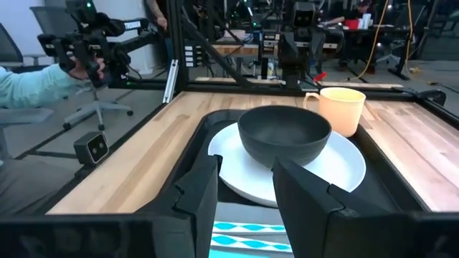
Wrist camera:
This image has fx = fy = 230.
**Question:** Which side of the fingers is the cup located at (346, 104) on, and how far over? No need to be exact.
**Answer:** Right by 8 inches

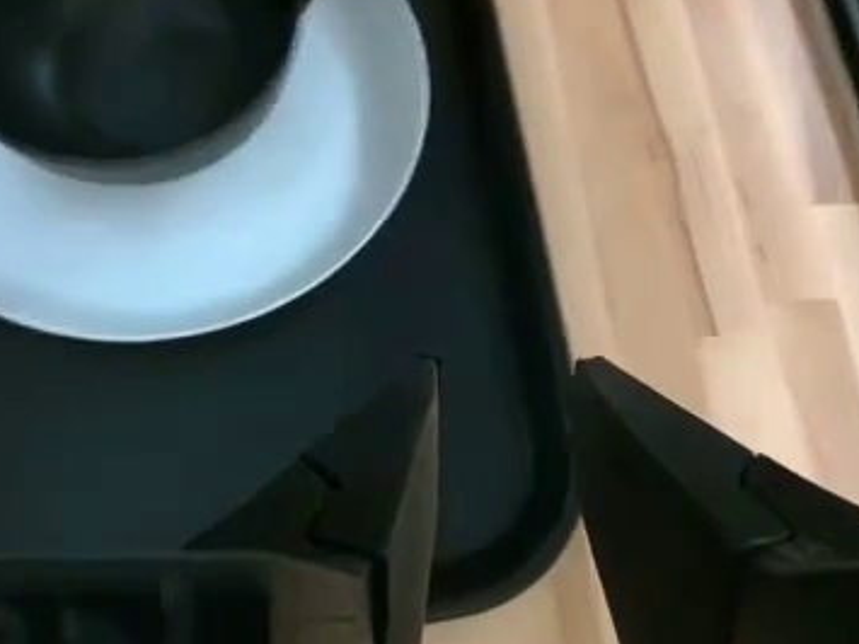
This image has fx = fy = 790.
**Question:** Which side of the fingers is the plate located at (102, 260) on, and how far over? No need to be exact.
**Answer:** Left by 7 inches

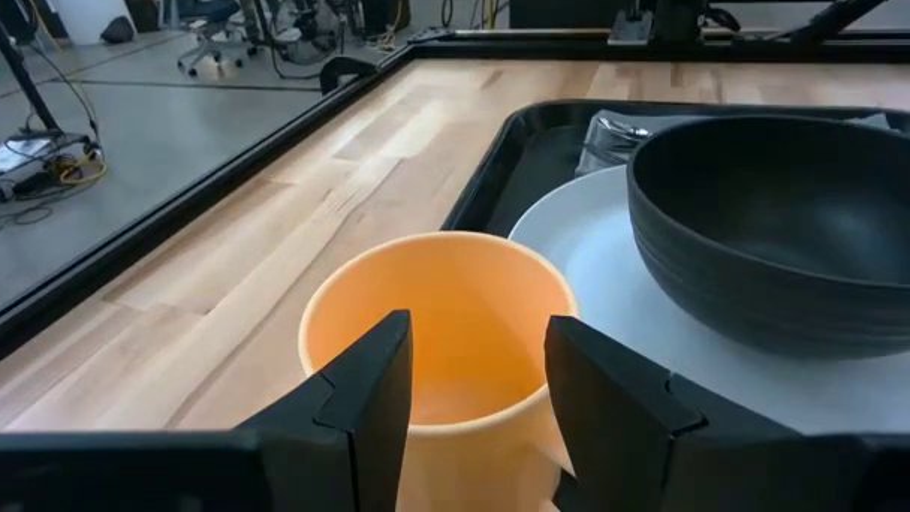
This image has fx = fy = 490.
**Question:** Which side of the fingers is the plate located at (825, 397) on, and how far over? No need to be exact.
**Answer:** Right by 7 inches

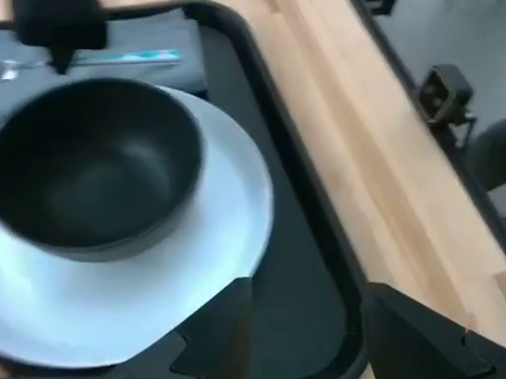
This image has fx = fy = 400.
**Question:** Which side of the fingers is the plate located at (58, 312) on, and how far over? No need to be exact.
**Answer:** Left by 7 inches

